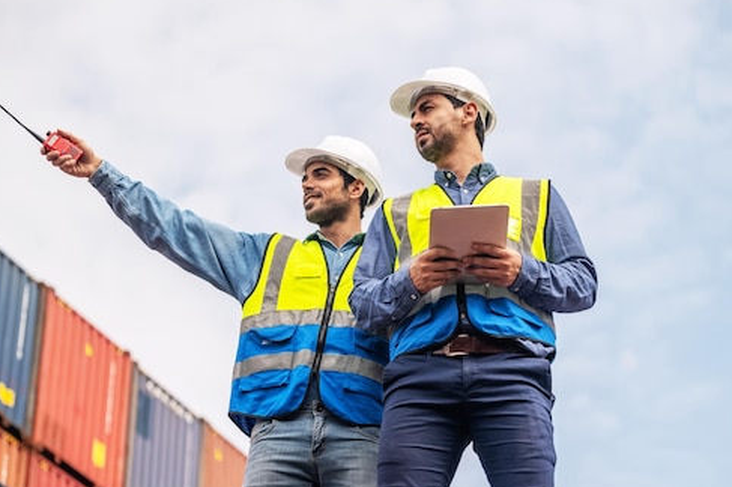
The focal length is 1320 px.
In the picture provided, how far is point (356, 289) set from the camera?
466cm

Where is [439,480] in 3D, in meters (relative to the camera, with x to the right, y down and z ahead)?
(0.24, 0.77, 4.25)

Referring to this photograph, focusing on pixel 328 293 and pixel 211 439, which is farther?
pixel 211 439

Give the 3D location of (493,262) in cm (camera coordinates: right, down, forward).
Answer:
(43, 6, 439)

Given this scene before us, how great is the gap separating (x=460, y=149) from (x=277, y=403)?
120 cm

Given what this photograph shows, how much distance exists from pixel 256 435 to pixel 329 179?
1.24 meters

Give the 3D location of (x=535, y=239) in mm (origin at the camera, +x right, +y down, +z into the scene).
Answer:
(618, -14, 4788)

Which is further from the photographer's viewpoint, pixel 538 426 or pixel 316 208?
pixel 316 208

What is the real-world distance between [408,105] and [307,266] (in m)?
0.77

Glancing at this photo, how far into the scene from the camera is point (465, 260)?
442 centimetres

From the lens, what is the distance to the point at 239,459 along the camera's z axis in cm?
2742

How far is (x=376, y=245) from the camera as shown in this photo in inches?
192

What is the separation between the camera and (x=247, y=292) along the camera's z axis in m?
5.42

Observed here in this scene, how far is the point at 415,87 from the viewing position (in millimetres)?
5209

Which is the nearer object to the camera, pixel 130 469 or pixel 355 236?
pixel 355 236

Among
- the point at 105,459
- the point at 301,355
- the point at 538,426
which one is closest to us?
the point at 538,426

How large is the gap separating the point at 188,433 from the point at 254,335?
68.0 ft

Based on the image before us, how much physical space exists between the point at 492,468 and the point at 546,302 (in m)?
0.63

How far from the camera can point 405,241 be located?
4.85m

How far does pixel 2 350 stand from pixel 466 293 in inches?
670

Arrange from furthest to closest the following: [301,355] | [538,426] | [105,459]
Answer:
[105,459], [301,355], [538,426]

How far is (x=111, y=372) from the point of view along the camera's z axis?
77.1 ft

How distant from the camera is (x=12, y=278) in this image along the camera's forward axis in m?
21.1
